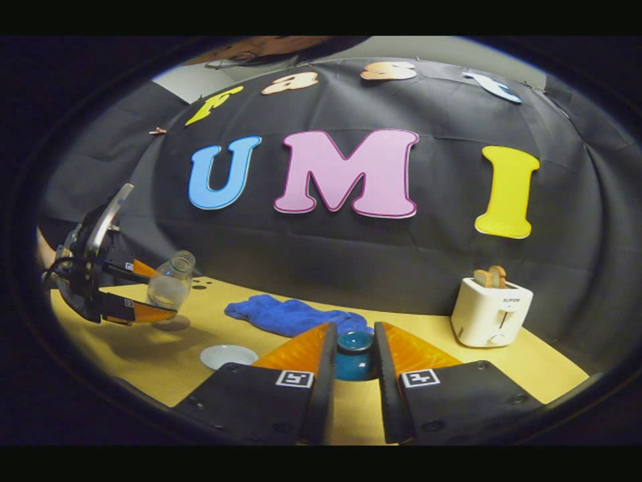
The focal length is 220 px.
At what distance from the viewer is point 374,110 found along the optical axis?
52.6cm

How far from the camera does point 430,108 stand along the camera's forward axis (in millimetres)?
460

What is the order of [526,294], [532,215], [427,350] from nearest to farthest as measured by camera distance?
1. [427,350]
2. [526,294]
3. [532,215]

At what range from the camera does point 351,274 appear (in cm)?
58.3

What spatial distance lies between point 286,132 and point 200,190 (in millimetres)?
398

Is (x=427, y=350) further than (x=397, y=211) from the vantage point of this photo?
No

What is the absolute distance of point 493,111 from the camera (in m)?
0.374

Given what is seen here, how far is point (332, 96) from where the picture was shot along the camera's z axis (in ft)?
1.885

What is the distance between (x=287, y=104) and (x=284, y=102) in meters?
0.026

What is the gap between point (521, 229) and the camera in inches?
14.50

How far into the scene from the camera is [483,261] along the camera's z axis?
431 millimetres

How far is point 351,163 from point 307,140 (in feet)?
0.566

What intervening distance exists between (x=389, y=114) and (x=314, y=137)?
241 mm

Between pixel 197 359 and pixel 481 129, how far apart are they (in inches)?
35.42

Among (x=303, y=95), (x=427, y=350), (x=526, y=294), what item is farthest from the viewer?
(x=303, y=95)

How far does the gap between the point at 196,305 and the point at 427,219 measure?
2.257 feet

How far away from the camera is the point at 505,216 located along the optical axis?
38.8cm

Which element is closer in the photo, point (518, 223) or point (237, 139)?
point (518, 223)

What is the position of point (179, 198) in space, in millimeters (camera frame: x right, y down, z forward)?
(-628, -209, 766)

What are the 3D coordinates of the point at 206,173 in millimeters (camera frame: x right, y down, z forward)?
(-447, -291, 698)

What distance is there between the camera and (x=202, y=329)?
0.382 m

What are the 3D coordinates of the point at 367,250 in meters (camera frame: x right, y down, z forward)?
(0.122, 0.027, 0.551)
